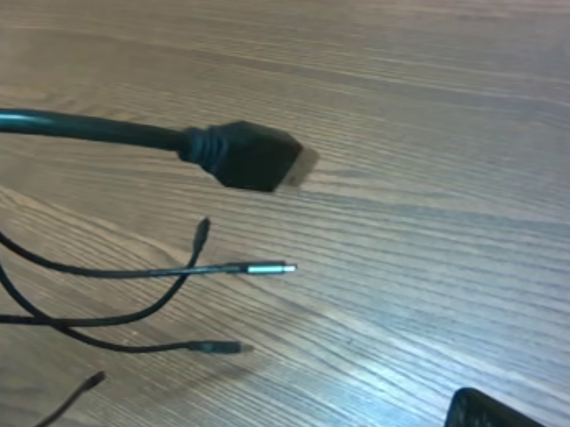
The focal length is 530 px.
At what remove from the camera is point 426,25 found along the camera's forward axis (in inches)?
20.96

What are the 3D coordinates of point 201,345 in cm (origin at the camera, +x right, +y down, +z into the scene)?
(-7.1, 11.1, 44.1)

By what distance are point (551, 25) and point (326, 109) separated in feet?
0.662

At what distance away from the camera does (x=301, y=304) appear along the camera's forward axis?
0.444 meters

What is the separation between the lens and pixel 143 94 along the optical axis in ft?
1.831

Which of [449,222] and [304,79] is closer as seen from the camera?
[449,222]

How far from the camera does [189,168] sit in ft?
1.677

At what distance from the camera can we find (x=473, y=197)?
0.459 meters

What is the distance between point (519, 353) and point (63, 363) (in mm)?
366

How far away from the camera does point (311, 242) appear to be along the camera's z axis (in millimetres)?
464

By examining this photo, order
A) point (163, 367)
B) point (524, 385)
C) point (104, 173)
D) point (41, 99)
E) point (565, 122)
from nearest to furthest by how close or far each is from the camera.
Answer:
point (524, 385) → point (163, 367) → point (565, 122) → point (104, 173) → point (41, 99)

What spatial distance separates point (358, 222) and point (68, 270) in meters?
0.273

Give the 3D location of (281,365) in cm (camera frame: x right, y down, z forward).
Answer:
(-0.4, 12.0, 42.7)

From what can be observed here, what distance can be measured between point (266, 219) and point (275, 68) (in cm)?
16.4

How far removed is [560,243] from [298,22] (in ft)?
1.033

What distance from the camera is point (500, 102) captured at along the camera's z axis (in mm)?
488

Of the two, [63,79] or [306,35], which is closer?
[306,35]

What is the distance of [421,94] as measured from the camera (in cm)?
50.3

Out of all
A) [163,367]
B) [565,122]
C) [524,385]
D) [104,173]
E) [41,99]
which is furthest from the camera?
[41,99]

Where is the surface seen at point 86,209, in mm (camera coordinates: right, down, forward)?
(-200, -4, 513)

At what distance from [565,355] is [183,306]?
0.933ft

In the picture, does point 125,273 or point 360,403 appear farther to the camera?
point 125,273

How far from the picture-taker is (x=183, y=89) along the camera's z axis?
552mm
